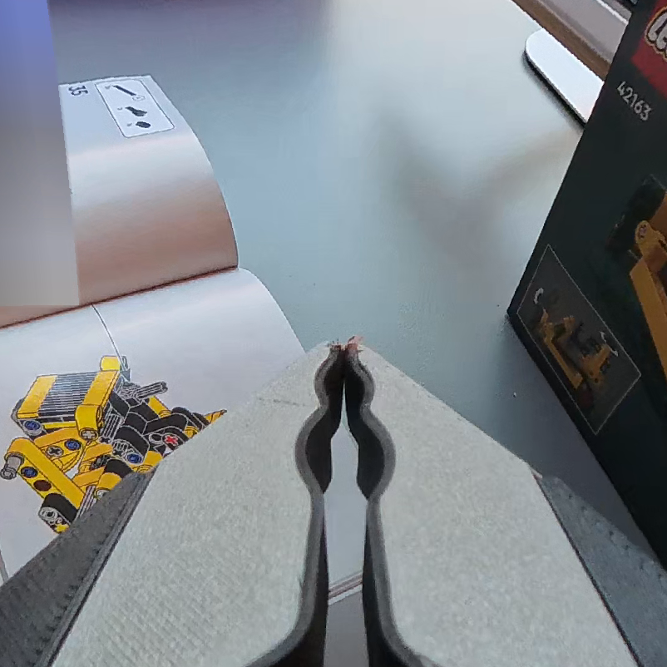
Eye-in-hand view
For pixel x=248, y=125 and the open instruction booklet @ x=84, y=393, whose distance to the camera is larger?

Pixel x=248, y=125 is more distant.

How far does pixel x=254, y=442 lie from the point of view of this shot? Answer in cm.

Looks like 10.2cm.

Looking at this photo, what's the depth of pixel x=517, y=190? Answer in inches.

Maybe 11.5in.

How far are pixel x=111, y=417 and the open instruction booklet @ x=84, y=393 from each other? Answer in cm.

That's roughly 1.1cm.

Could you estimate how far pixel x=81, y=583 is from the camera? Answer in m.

The camera is 0.076m from pixel x=81, y=583.

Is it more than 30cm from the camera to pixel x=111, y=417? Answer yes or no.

no

